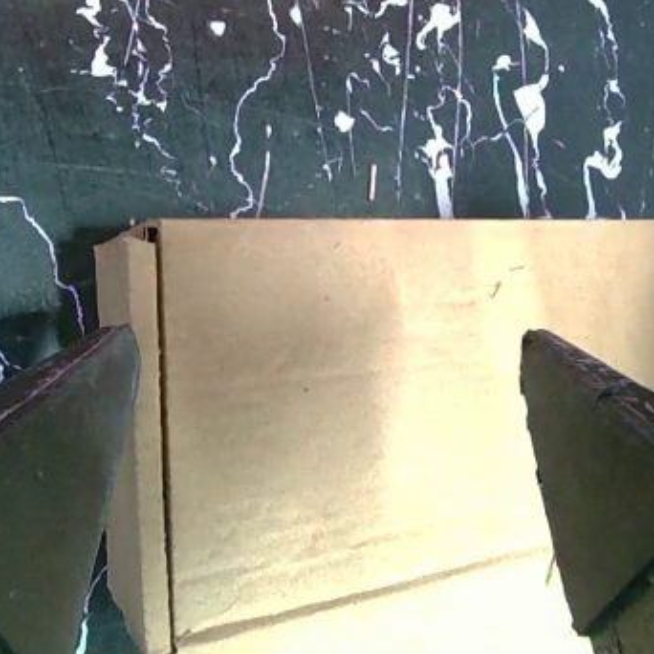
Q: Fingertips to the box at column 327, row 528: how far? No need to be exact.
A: About 5 cm.
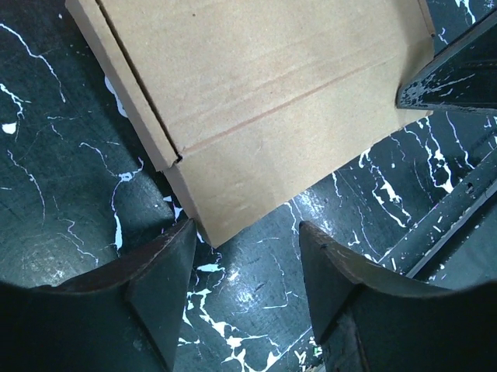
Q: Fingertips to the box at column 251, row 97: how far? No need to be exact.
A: About 6 cm.
